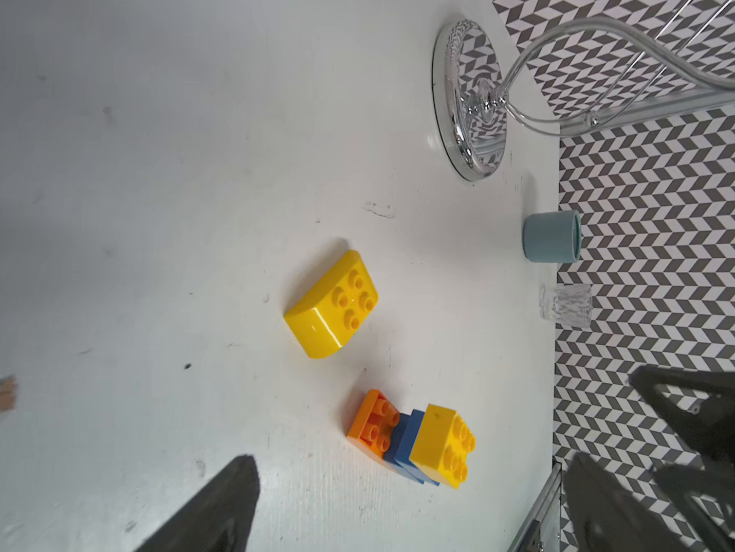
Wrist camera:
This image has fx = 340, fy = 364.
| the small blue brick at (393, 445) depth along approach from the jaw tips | 0.10 meters |
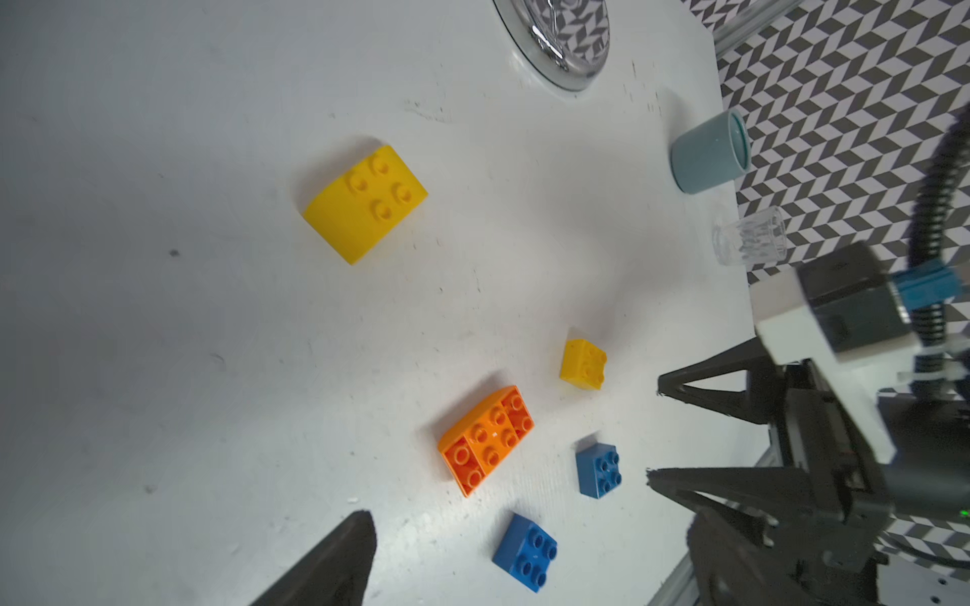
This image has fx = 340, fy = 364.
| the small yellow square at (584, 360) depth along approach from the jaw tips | 0.17 meters |
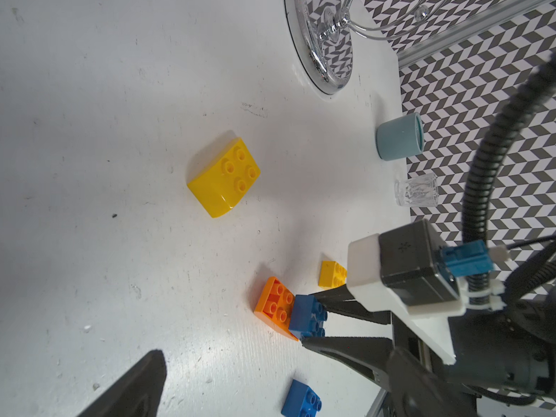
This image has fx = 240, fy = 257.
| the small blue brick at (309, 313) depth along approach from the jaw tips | 0.10 meters |
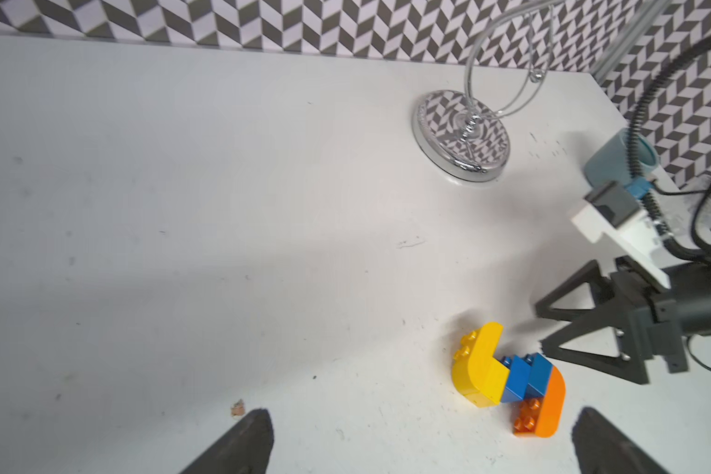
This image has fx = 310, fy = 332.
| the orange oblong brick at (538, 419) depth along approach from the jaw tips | 0.11 meters |
